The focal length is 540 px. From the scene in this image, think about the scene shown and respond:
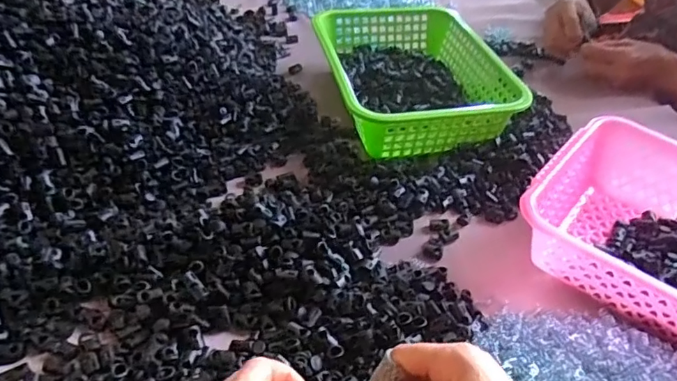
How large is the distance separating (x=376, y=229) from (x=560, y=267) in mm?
181

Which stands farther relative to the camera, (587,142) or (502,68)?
(502,68)

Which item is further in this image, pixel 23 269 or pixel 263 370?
pixel 23 269

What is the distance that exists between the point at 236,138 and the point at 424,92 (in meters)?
0.261

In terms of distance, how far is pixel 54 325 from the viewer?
0.446 meters

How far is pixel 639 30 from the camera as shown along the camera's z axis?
1.005 meters

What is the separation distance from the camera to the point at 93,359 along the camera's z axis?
425mm

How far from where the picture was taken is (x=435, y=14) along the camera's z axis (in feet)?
2.704

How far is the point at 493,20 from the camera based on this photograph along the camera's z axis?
39.90 inches

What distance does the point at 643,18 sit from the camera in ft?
3.278

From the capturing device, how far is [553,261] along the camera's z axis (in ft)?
1.550

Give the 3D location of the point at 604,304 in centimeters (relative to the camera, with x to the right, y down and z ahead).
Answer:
(23.9, 10.3, 46.1)

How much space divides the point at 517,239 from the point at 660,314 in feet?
0.518

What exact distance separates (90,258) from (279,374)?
9.11 inches

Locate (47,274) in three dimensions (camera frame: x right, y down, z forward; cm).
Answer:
(-24.3, 7.1, 46.9)

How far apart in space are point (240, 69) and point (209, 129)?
112mm

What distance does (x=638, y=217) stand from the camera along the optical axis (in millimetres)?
551

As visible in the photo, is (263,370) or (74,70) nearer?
(263,370)

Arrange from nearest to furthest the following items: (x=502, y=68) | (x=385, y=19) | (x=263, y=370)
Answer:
(x=263, y=370) → (x=502, y=68) → (x=385, y=19)

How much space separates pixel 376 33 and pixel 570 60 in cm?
32.1

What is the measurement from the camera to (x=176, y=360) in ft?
1.368

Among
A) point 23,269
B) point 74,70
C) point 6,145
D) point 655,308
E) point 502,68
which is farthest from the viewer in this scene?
point 502,68

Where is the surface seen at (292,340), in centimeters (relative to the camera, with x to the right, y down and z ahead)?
(-3.6, 12.0, 42.7)
